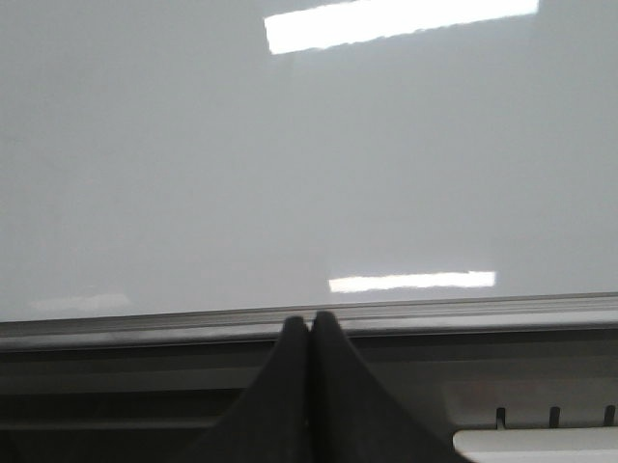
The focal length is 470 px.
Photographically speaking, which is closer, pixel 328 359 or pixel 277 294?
pixel 328 359

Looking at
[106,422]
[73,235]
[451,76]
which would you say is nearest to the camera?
[451,76]

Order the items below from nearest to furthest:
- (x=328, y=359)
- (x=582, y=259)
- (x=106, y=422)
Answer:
(x=328, y=359) → (x=582, y=259) → (x=106, y=422)

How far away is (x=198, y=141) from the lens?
1.159ft

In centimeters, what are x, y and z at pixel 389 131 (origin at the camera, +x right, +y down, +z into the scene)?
(5.3, -6.2, 32.8)

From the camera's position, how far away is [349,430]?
0.07 m

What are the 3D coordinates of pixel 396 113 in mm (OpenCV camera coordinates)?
(58, -75, 329)

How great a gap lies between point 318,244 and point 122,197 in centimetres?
15.3

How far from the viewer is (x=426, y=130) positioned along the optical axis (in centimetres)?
32.4

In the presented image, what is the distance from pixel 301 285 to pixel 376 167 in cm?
9.6

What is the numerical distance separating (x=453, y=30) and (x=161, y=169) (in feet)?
0.76

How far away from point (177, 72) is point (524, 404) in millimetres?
371

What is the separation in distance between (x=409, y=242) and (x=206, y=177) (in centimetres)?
15.4

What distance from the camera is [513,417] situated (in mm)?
376

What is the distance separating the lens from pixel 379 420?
71 mm

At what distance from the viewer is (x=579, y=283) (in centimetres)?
29.5

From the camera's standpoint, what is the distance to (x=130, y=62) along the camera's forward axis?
37.6cm

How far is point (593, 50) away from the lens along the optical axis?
31.0 centimetres

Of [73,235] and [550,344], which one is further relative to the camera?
[73,235]

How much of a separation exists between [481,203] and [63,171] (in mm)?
310

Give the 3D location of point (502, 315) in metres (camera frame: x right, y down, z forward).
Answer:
(0.119, 0.059, 0.298)

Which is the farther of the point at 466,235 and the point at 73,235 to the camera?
the point at 73,235

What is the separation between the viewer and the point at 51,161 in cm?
37.1
